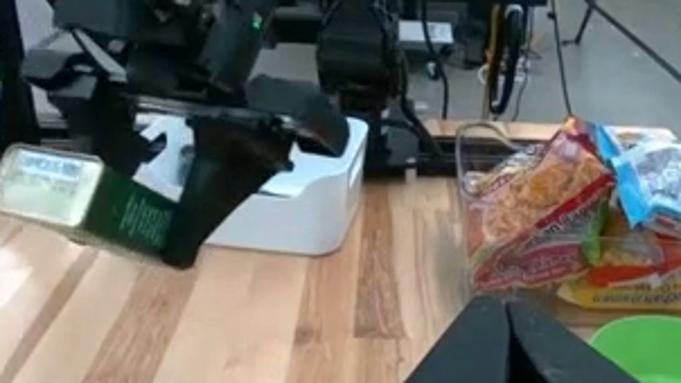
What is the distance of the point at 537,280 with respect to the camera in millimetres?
553

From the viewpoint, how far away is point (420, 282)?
61.1 cm

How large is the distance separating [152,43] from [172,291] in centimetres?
27.0

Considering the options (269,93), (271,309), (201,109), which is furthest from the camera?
(271,309)

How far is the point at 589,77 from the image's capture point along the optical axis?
395.5 centimetres

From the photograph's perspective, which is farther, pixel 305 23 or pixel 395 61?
pixel 305 23

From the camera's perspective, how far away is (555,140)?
547 mm

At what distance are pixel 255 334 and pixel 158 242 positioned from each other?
0.203m

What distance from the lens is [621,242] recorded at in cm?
52.6

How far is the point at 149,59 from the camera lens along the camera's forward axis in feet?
1.264

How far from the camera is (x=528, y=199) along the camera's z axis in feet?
1.741

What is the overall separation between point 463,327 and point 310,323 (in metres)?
0.481

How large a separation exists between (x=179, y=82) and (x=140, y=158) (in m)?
0.071

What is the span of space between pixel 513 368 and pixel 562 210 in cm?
46.0

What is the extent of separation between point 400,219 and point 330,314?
16.8 cm

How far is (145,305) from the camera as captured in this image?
0.583 metres

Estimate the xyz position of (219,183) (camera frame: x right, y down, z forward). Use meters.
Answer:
(-0.058, -0.004, 0.373)

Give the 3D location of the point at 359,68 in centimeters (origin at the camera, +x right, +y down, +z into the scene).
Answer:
(2.1, -12.1, 73.1)

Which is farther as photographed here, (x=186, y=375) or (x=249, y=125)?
(x=186, y=375)

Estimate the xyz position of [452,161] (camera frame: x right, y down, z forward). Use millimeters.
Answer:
(125, -33, 806)

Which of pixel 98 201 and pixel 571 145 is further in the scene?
pixel 571 145

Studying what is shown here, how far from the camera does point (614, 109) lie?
350.7 cm

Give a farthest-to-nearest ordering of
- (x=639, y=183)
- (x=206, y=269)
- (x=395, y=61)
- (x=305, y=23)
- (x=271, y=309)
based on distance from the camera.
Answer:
(x=305, y=23), (x=395, y=61), (x=206, y=269), (x=271, y=309), (x=639, y=183)
